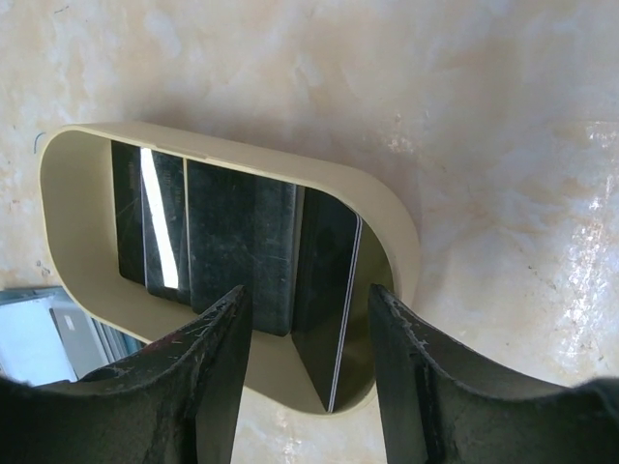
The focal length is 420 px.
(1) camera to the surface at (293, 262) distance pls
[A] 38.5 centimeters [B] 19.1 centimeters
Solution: B
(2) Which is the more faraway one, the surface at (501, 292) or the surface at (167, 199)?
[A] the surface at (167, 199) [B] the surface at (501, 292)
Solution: A
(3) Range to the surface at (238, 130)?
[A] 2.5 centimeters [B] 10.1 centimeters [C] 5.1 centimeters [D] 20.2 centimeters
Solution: D
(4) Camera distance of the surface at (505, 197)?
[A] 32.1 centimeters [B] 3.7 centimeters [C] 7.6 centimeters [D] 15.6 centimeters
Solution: D
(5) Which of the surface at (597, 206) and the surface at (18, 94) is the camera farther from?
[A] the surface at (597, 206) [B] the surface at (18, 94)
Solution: B
